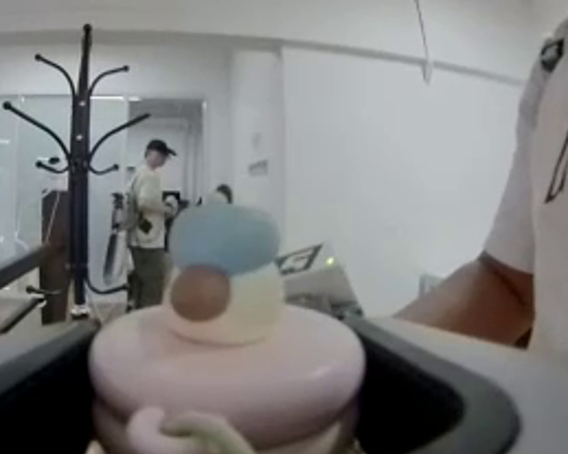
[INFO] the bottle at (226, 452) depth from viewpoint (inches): 2.9
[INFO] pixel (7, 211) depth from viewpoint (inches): 115.3
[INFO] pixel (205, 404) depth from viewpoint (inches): 3.1
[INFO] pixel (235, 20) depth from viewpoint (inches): 63.8
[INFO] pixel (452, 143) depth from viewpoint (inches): 88.3
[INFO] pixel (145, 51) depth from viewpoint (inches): 123.2
